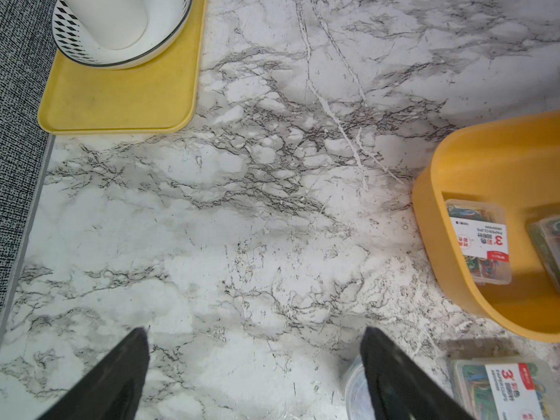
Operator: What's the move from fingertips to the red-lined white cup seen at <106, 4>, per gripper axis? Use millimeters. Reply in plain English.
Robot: 173 millimeters to the left, 140 millimeters up and 308 millimeters forward to reach the red-lined white cup seen at <106, 4>.
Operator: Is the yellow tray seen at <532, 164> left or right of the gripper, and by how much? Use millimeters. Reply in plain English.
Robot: It comes to 296 millimeters to the right.
